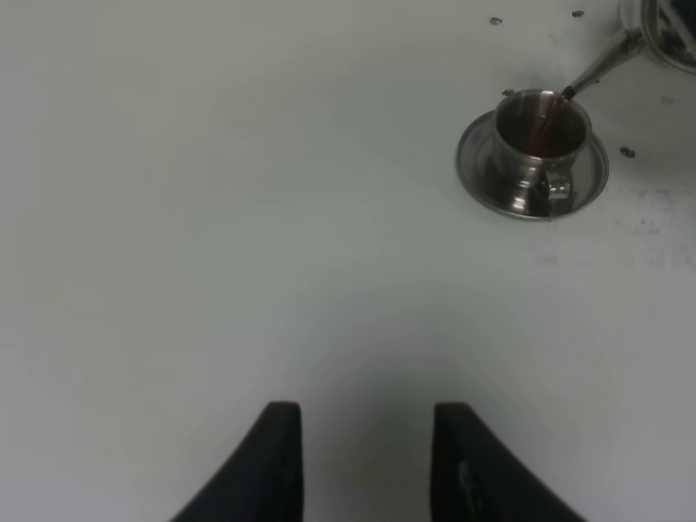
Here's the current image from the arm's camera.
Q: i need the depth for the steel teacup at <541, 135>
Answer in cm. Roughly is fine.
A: 43
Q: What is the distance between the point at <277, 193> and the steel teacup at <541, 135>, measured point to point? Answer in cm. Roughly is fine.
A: 18
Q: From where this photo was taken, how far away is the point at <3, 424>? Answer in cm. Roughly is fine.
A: 35
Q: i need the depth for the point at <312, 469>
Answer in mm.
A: 342
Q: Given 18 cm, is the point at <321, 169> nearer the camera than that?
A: No
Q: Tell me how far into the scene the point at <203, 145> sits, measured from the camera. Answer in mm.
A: 461
